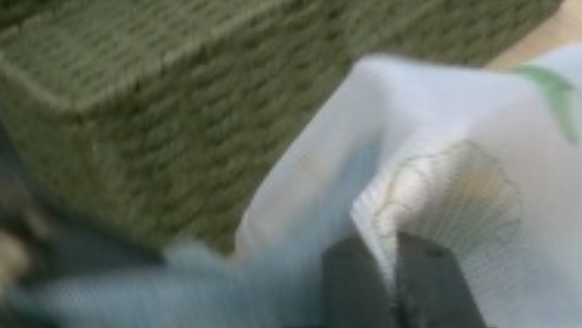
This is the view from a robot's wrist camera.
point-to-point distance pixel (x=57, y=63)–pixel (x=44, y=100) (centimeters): 23
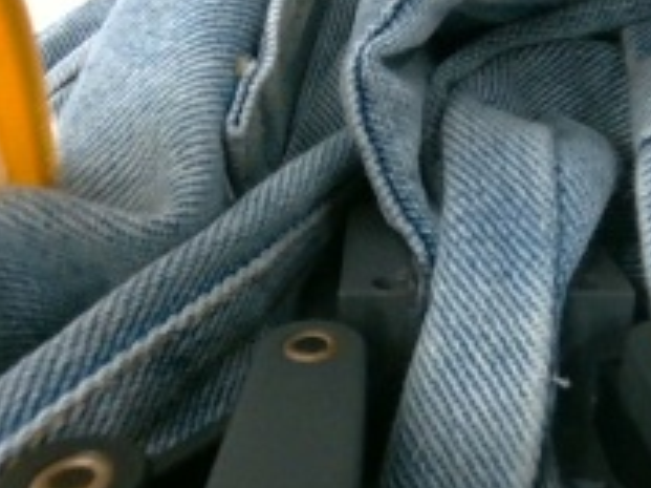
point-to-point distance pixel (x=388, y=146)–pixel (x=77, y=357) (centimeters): 4
